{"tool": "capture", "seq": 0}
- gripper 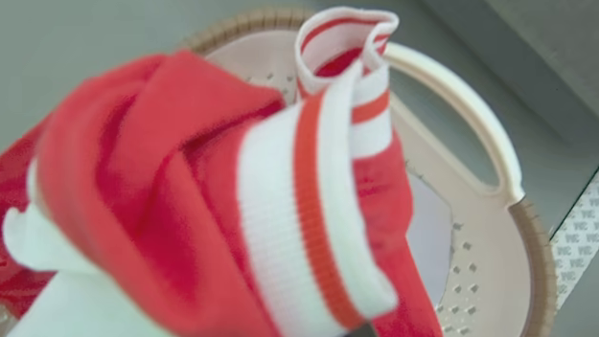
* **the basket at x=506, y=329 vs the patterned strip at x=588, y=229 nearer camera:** the basket
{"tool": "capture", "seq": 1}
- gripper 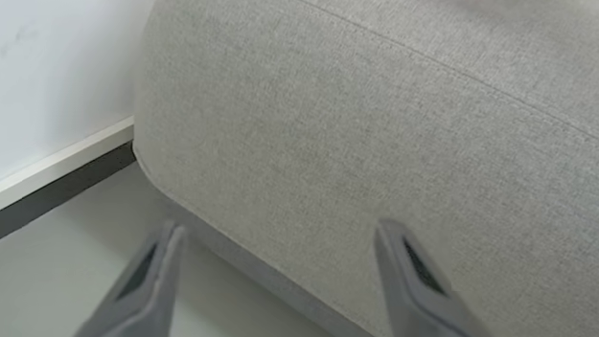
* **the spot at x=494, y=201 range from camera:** 29.6cm
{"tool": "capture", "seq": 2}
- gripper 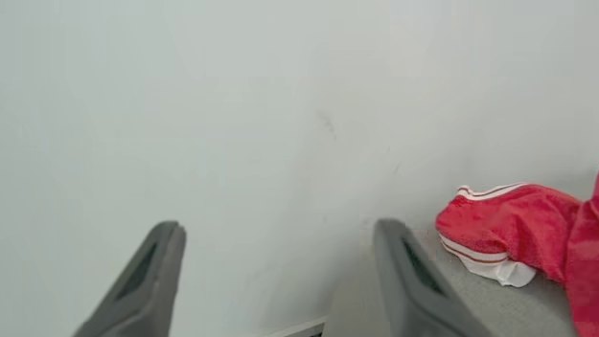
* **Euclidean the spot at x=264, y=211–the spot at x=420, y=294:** 54.5cm
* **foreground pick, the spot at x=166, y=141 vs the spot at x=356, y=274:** the spot at x=166, y=141
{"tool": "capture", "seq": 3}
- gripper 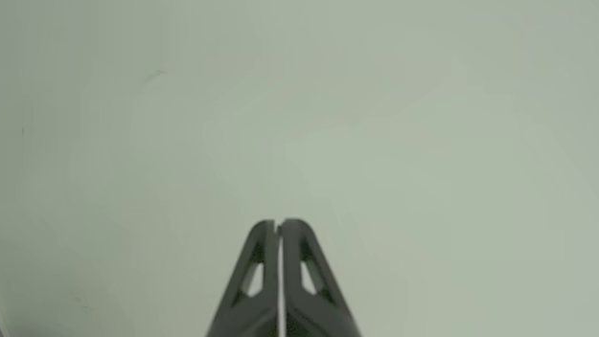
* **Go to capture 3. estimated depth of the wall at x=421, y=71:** 55.8cm
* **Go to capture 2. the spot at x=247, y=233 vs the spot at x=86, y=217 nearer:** the spot at x=86, y=217
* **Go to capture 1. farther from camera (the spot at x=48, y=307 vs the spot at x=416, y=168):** the spot at x=48, y=307
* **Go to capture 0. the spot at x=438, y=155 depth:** 25.6cm
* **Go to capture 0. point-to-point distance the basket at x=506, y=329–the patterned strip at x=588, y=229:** 26.6cm
